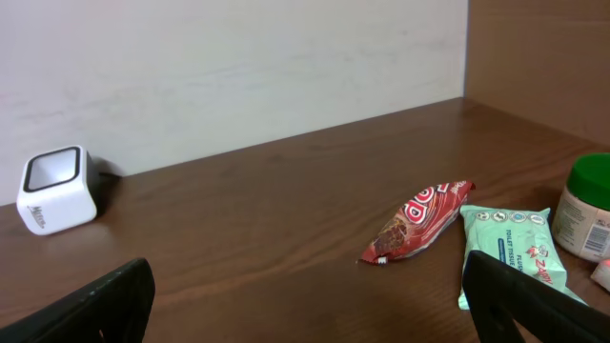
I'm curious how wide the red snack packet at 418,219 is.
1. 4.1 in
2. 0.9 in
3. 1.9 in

3. 1.9 in

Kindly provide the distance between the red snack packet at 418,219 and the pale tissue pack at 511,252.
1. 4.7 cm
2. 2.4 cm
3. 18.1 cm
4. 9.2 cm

4. 9.2 cm

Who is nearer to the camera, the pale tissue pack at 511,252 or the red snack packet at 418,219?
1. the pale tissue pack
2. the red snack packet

1. the pale tissue pack

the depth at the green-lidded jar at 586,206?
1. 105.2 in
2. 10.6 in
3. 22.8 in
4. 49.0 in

2. 10.6 in

